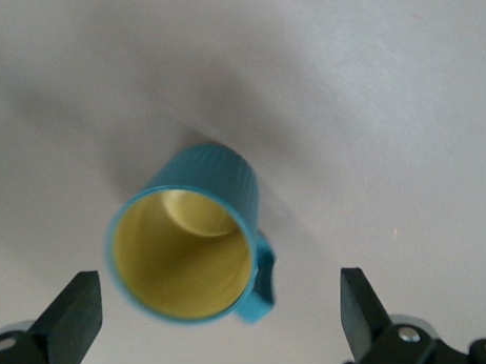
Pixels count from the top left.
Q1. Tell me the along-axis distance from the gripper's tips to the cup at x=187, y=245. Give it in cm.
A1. 12 centimeters in the pointing direction.

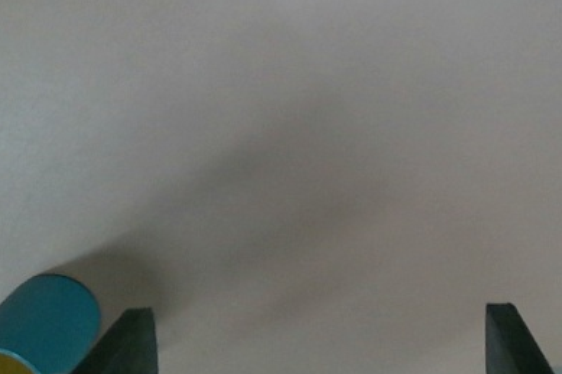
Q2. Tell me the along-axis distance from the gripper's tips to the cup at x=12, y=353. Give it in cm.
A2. 19 centimeters in the pointing direction.

